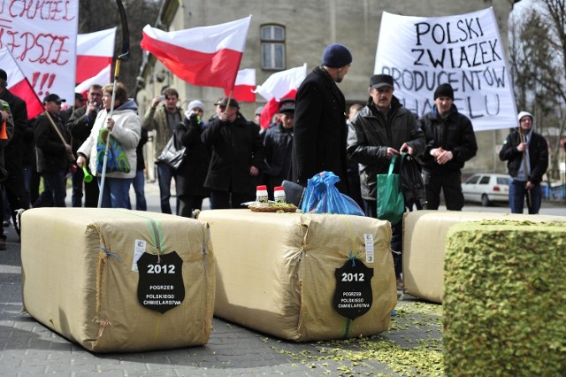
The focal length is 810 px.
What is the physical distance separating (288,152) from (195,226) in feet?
19.2

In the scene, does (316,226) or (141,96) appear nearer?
(316,226)

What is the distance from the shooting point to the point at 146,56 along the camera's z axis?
47625 mm

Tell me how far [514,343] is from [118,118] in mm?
6140

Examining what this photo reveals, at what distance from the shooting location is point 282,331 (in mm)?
5531

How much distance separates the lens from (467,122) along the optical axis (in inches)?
356

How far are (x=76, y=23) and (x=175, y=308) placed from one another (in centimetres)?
667

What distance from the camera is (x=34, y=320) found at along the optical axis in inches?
236

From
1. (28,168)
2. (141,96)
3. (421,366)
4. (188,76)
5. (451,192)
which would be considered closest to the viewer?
(421,366)

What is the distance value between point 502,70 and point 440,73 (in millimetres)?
878

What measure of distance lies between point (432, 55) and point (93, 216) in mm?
7346

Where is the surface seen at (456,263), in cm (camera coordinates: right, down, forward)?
(78, 33, 362)

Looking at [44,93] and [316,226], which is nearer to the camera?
[316,226]

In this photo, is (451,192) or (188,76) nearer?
(451,192)

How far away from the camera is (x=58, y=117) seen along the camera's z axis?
11.3m

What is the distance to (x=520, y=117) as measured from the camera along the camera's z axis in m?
11.9

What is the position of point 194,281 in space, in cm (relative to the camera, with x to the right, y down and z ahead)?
(-58, 60, 525)

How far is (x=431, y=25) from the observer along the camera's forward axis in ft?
37.7

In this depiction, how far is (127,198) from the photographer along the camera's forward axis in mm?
9125

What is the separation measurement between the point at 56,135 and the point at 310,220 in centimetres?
657

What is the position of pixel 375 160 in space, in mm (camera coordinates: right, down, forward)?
(866, -261, 7594)

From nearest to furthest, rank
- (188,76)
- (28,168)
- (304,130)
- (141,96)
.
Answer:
(304,130)
(188,76)
(28,168)
(141,96)

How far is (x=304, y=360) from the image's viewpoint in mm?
5039
